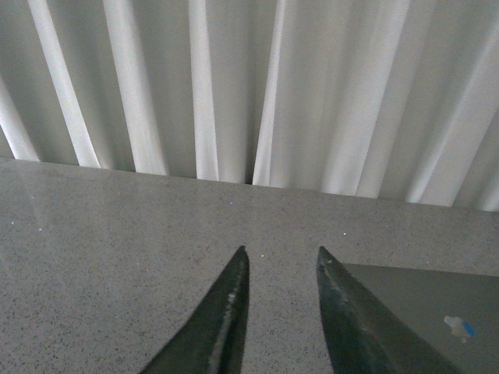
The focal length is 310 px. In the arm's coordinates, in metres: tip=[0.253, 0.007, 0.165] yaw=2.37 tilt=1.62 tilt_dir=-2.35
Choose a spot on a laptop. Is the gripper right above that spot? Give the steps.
Laptop: at (437, 305)
Spot straight below the gripper: below the picture
Gap right in the picture ≈ 0.265 m
Gap up in the picture ≈ 0.231 m
Picture right, in the arm's axes = (cos(yaw), sin(yaw)) = (cos(2.37), sin(2.37)) = (-0.717, 0.697)
Picture up, in the arm's axes = (-sin(yaw), cos(yaw)) = (-0.697, -0.717)
Move = gap right × picture right + gap up × picture up = 0.265 × (-0.717, 0.697) + 0.231 × (-0.697, -0.717) = (-0.351, 0.019) m
Goal = tip + move = (0.253, 0.007) + (-0.351, 0.019) = (-0.098, 0.026) m
Distance to move = √((-0.351)² + 0.019²) = 0.352 m
Lined up (within 0.02 m)? 0.352 ≥ 0.02, so no
